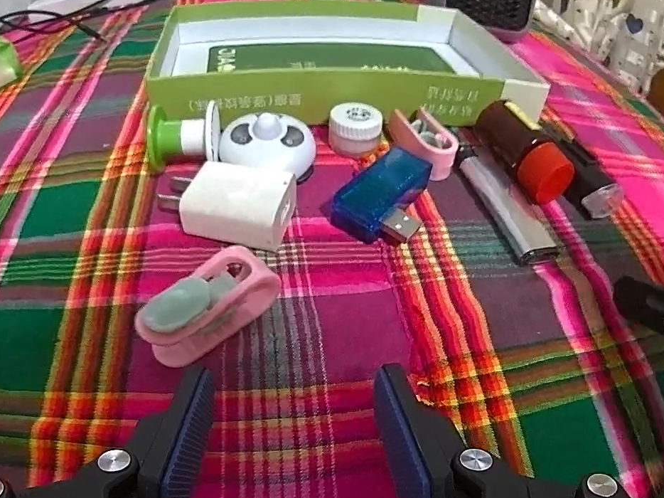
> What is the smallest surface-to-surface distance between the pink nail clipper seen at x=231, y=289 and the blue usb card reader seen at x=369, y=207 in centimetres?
4.2 centimeters.
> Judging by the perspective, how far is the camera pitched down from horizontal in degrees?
47°.
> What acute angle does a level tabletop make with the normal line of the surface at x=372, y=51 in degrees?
88°.
